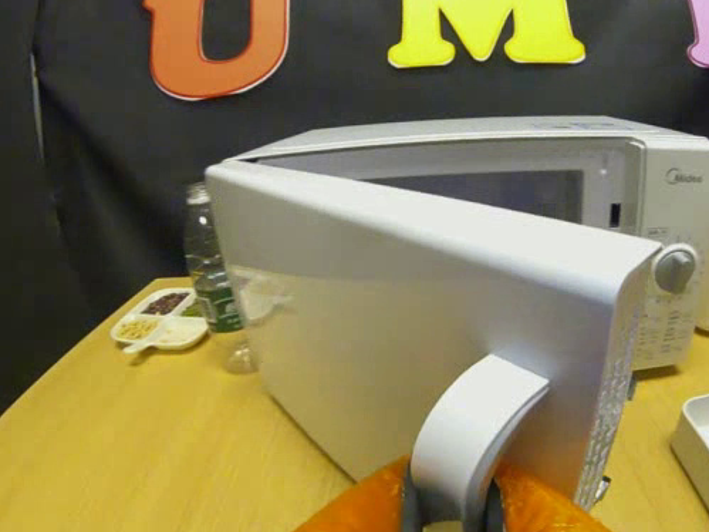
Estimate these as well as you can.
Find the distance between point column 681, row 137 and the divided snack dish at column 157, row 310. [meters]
0.65 m
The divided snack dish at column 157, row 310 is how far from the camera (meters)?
0.60 m
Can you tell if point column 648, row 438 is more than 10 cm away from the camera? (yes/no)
yes
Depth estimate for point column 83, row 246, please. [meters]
0.79 m
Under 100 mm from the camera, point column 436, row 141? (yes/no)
no
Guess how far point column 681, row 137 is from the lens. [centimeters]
27 cm
